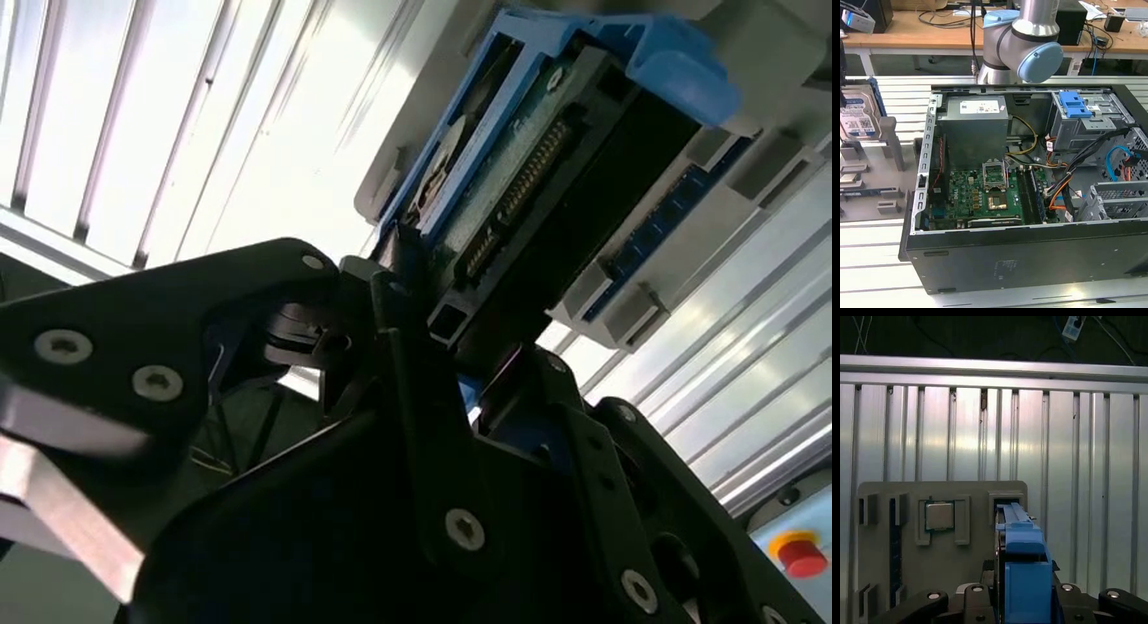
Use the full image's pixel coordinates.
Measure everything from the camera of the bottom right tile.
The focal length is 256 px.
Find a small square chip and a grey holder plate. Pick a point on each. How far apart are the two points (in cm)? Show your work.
Small square chip: pixel (939, 515), depth ≈ 30.2 cm
Grey holder plate: pixel (964, 566), depth ≈ 31.1 cm
Offset across the image ≈ 6.9 cm
Depth offset = 31.1 - 30.2 = 0.9 cm
Total distance = √(offset across the image² + depth offset²) = √(6.9² + 0.9²) = 7.0 cm
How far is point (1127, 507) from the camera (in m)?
0.329
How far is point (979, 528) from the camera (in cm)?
31.2
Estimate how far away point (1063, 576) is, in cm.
32.4
